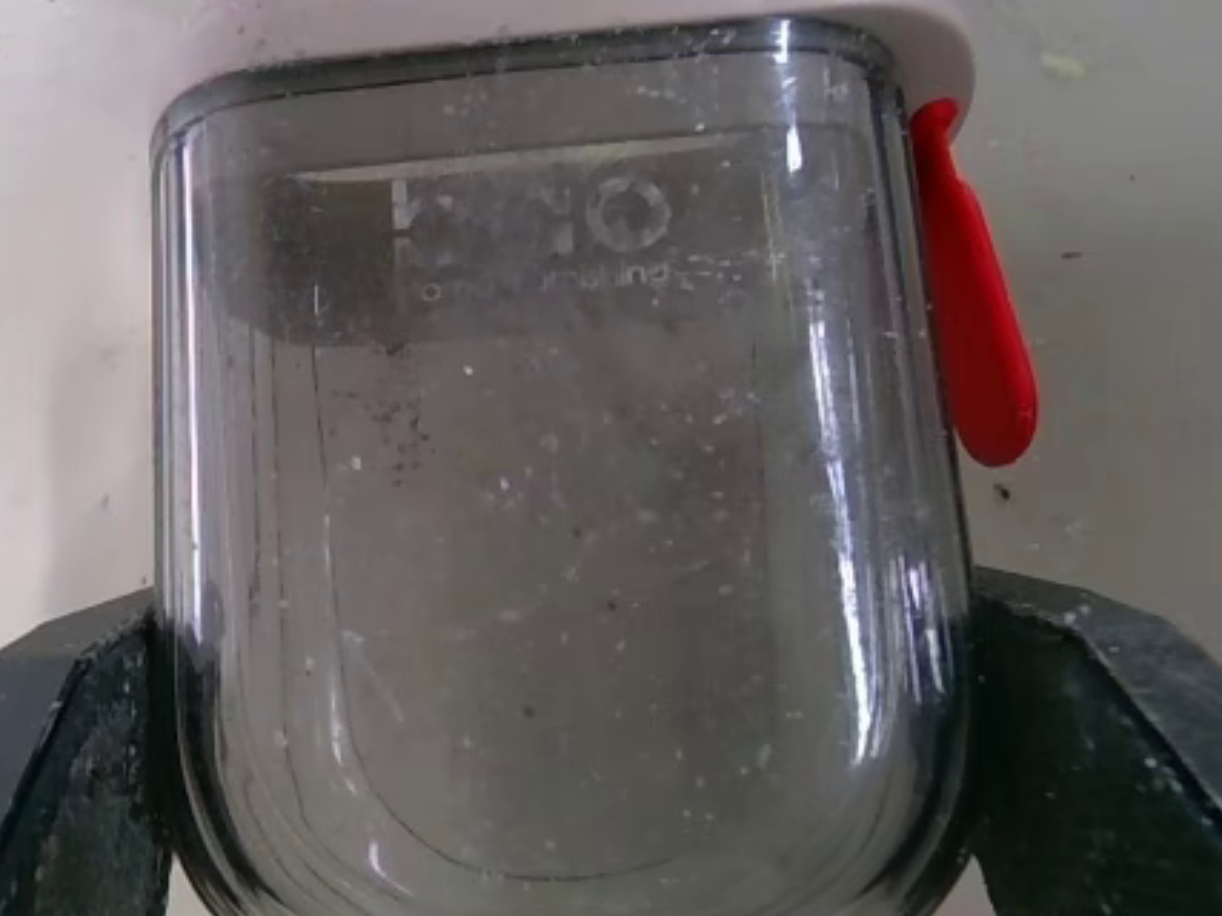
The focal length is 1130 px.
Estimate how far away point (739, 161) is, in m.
0.09
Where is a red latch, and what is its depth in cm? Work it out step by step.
Location: (988, 364)
Edges: (934, 105), (1005, 461)
Apparent span = sqrt((1005 - 934)^2 + (461 - 105)^2) = 363 px
True span ≈ 3.1 cm
Distance = focal length * true span / apparent span = 1130 * 3.1 / 363 = 9.7 cm
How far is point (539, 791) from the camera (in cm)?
8.4
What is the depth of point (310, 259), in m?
0.09
